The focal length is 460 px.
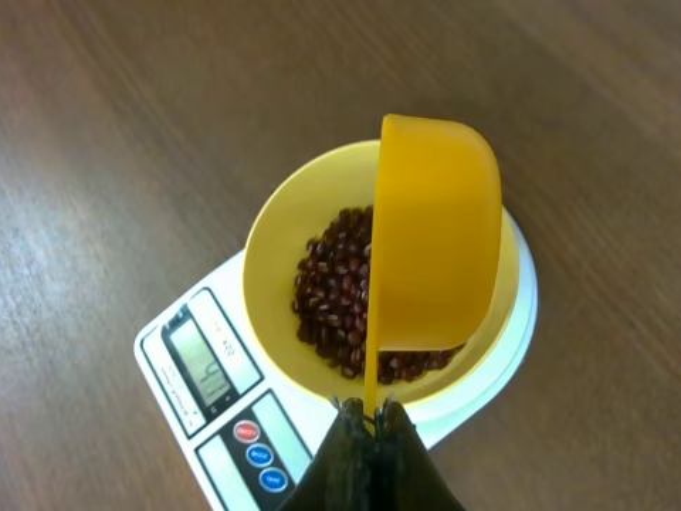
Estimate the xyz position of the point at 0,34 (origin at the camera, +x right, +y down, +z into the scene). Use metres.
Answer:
(-0.299, -0.196, 0.431)

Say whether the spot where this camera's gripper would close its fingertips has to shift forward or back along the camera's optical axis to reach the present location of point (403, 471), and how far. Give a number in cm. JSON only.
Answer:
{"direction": "back", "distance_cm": 3.1}

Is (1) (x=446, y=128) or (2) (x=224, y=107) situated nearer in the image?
(1) (x=446, y=128)

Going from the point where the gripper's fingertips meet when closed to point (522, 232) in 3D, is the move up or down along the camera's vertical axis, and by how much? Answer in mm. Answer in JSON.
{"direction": "up", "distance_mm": 49}

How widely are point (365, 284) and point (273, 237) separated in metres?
0.050

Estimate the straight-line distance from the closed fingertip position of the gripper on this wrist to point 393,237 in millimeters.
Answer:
39

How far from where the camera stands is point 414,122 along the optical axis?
0.110 m

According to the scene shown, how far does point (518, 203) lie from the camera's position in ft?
0.920

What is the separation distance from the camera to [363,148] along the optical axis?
21.4 centimetres

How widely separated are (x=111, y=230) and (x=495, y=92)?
0.937ft

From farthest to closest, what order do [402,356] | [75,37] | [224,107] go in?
[75,37] > [224,107] > [402,356]

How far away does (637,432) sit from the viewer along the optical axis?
22.7cm

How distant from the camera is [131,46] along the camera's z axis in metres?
0.394

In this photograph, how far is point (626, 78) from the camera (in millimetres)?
292

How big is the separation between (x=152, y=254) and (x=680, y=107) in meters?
0.363

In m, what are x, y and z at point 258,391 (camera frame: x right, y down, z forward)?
(-0.044, 0.074, 0.255)

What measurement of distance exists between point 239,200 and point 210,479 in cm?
17.3

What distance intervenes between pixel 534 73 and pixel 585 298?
161 mm

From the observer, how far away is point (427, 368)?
0.215 meters

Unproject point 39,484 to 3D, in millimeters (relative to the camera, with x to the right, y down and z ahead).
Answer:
(-179, 137, 289)

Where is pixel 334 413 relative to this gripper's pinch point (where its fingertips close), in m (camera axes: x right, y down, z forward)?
(-0.011, 0.047, 0.144)

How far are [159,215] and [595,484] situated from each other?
31.4cm

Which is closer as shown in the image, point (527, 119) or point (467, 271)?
point (467, 271)

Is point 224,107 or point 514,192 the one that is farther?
point 224,107

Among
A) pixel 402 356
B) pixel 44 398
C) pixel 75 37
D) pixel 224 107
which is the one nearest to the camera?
pixel 402 356

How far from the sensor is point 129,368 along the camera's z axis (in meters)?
0.301

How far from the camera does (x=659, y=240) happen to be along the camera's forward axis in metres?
0.255
